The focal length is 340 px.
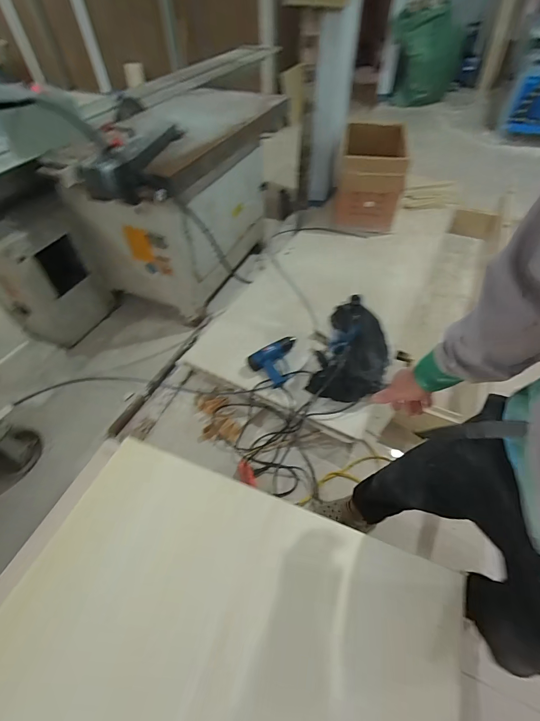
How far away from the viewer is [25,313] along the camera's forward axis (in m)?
1.603

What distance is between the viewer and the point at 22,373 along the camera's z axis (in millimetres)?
1595

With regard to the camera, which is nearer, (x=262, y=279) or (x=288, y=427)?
(x=288, y=427)

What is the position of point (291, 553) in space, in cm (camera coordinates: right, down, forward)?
(4.8, 43.2, 76.0)

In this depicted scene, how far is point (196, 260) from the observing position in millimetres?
1576

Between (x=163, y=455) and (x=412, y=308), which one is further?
(x=412, y=308)

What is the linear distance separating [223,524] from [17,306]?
57.23 inches

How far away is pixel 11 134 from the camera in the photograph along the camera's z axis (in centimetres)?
123.8

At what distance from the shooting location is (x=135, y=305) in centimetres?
185.5

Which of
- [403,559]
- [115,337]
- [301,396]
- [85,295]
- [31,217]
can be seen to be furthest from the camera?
[115,337]

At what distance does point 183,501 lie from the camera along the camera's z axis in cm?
77.5

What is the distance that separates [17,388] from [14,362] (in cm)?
13.0

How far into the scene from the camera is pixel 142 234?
147.6 cm

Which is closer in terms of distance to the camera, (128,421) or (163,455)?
(163,455)

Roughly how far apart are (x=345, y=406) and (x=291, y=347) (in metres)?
0.344

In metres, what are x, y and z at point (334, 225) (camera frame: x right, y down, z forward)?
(0.388, -0.818, 2.046)

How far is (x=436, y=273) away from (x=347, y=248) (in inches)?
20.99

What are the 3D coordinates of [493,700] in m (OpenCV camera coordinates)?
(0.581, 0.882, 0.878)

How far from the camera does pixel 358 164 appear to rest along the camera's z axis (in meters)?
1.741

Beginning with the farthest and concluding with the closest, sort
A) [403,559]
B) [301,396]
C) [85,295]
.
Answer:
[85,295]
[301,396]
[403,559]

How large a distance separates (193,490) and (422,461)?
504 mm

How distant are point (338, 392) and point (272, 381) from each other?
267 mm

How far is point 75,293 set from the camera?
166.8 cm
